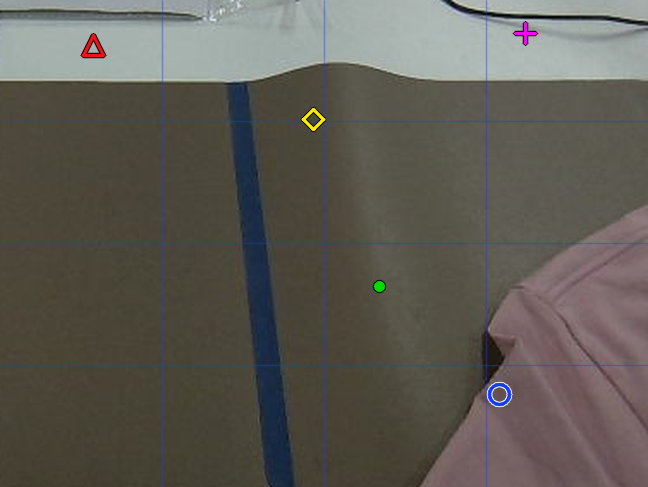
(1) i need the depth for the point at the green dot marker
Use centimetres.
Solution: 33.5 cm
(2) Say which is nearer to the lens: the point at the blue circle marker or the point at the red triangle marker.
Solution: The point at the blue circle marker
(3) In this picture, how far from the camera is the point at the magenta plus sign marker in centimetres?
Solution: 61.1 cm
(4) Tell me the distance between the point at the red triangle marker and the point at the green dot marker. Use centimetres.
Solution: 31.0 cm
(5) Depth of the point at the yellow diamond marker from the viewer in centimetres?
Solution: 38.2 cm
